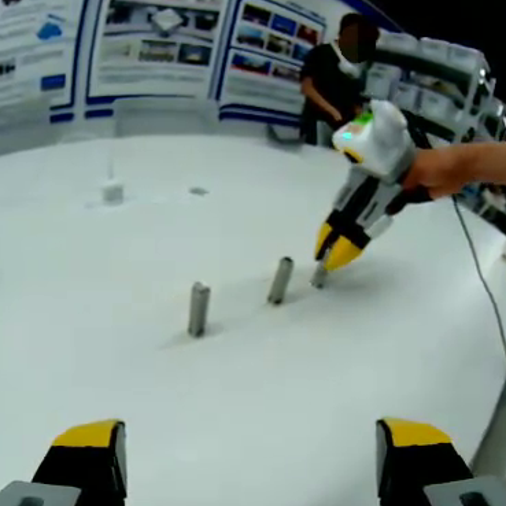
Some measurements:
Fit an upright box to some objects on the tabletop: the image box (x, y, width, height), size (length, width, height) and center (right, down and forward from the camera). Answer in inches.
- silver metal cylinder: [188, 282, 22, 55], [0.6, 0.3, 2.2], [-1.9, 2.1, 9.6] in

